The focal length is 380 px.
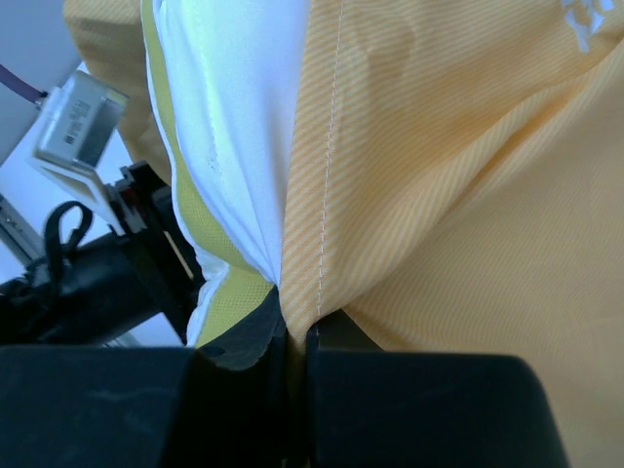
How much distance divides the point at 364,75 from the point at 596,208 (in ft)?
0.56

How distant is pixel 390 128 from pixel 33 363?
11.4 cm

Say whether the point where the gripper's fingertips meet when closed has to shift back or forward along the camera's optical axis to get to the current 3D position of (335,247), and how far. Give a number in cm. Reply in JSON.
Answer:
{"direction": "back", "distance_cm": 4.4}

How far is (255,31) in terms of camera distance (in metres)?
0.12

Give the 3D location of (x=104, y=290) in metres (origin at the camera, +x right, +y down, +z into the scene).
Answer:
(-0.116, 0.032, 0.205)

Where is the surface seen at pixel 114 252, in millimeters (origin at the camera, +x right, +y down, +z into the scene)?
(-114, 12, 210)

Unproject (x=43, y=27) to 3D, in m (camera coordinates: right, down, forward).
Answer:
(-0.386, -0.283, 0.527)

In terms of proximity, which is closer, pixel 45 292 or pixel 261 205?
pixel 261 205

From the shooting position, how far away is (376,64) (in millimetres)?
122

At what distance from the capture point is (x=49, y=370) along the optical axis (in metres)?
0.03

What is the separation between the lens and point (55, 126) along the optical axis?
16.7 centimetres

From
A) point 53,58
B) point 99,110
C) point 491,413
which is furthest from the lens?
point 53,58

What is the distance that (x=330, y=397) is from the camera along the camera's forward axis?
31 millimetres

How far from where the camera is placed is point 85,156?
17.7 centimetres

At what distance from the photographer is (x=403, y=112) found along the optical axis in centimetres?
13.0

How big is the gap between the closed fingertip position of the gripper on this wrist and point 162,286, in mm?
100

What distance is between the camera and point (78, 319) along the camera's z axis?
0.660 feet

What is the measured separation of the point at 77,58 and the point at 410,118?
2.129 ft

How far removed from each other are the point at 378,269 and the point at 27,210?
0.63 metres

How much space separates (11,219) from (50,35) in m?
0.27

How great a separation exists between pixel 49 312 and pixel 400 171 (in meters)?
0.19

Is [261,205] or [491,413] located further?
[261,205]

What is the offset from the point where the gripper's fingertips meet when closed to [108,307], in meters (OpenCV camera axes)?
(-0.109, 0.022, 0.057)

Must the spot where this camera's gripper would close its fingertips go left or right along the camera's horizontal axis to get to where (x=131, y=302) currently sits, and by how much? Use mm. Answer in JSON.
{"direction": "left", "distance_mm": 99}

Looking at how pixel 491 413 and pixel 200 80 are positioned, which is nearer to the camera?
pixel 491 413

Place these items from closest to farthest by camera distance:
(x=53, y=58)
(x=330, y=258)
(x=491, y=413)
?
(x=491, y=413) → (x=330, y=258) → (x=53, y=58)

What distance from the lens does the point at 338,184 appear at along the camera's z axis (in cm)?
10.7
